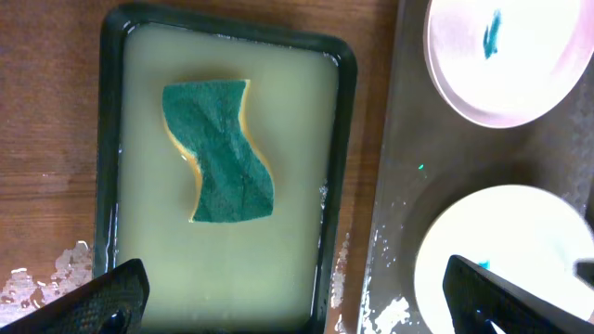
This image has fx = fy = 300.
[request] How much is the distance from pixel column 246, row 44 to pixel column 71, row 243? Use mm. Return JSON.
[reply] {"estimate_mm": 226}
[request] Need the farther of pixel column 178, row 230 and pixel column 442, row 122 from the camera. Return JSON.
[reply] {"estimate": "pixel column 442, row 122"}
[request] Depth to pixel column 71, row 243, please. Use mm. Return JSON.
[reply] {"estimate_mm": 254}
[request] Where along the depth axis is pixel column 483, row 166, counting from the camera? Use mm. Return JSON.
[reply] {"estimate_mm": 330}
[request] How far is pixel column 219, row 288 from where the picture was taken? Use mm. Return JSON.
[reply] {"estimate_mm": 280}
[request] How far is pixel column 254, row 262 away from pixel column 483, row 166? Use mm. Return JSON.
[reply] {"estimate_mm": 265}
